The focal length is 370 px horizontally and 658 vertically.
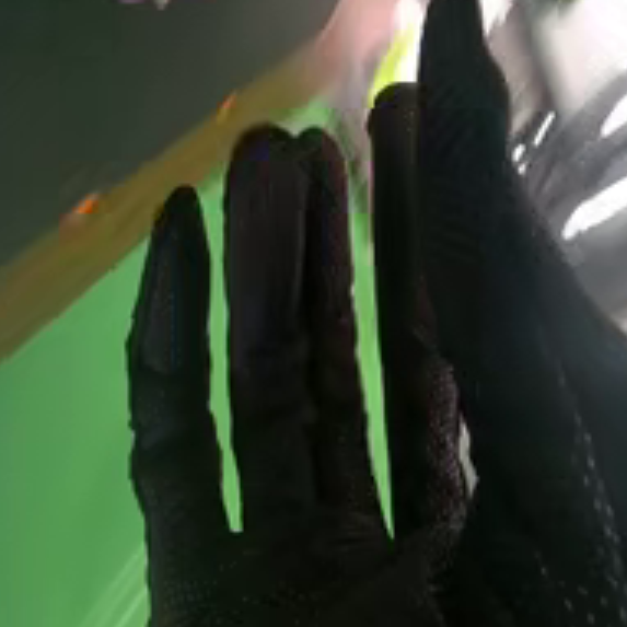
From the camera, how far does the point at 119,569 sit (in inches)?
42.51

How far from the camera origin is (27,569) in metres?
0.976

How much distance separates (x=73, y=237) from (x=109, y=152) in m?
0.072

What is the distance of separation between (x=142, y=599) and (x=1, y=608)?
0.323 metres

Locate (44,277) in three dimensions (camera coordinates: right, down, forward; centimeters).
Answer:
(-23.7, -1.8, 33.2)

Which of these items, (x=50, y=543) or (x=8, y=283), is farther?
(x=50, y=543)

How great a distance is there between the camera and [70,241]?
33.7cm

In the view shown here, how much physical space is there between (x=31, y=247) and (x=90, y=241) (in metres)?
0.070

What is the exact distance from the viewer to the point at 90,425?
42.30 inches

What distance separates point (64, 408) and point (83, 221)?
2.914 ft

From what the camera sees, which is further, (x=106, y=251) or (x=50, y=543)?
(x=50, y=543)

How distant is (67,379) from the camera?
1.055 m

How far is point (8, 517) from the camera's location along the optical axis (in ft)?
3.170

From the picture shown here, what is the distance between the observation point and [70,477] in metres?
1.039

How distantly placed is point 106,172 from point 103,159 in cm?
1.4

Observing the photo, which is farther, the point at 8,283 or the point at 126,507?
the point at 126,507

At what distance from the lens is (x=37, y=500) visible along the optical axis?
998 mm

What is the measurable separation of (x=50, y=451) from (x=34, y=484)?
0.185 ft

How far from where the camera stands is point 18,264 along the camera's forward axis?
0.290 m

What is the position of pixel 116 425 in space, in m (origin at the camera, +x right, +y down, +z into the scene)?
(-0.583, 0.186, 1.113)

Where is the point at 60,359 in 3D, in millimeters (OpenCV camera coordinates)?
(-706, 72, 1051)
